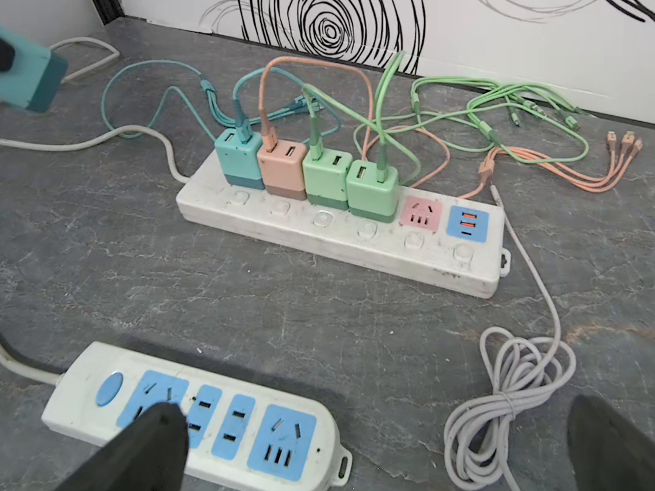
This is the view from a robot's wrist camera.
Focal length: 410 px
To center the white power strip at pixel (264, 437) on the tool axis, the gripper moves 7.0 cm left and 15.4 cm down.
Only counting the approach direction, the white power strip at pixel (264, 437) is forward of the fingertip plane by 9.8 cm.
